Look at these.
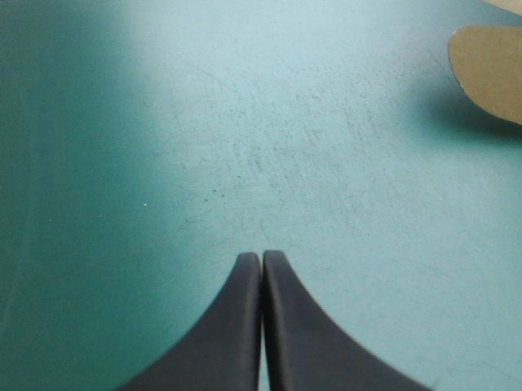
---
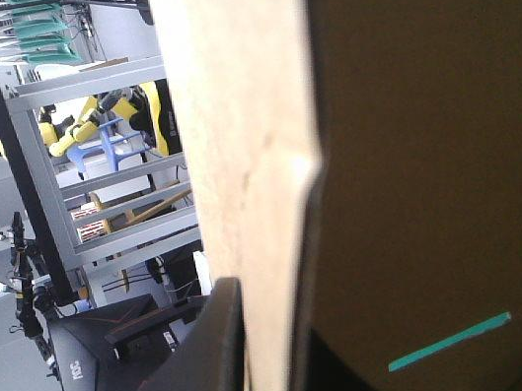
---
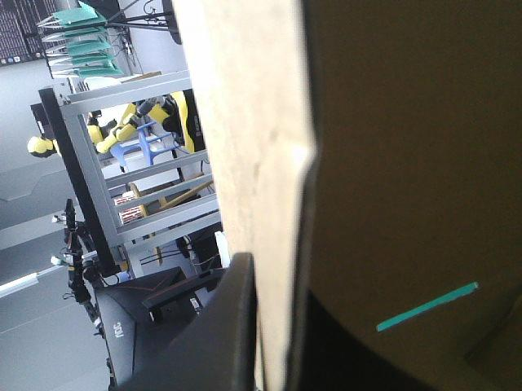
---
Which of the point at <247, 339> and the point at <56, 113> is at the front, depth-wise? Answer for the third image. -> The point at <247, 339>.
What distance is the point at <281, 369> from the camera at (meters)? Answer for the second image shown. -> 0.078 m.
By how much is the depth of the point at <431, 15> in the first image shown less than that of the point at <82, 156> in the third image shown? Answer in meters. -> 0.448 m.
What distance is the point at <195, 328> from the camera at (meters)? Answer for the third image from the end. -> 0.078 m.
